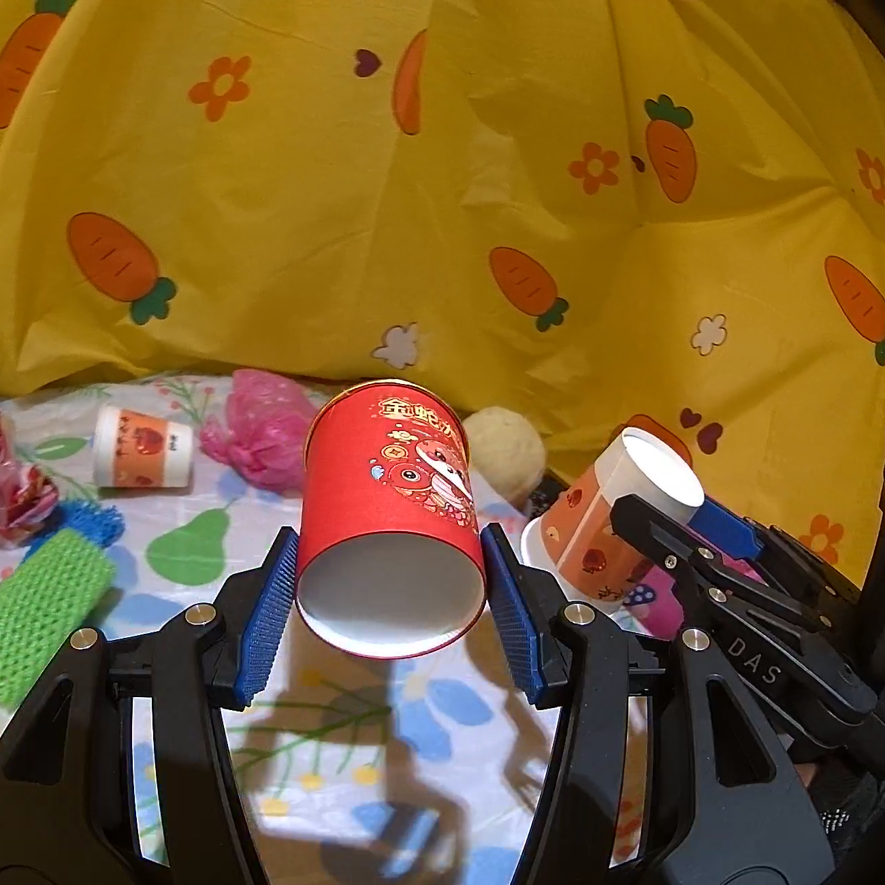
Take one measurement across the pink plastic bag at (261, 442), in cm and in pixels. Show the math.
Real span ≈ 9.6 cm
Edges: (242, 476), (295, 383)
Span in pixels = √((295 − 242)² + (476 − 383)²) = 107 px
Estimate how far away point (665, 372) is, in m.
0.530
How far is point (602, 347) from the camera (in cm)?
63.2
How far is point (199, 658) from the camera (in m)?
0.062
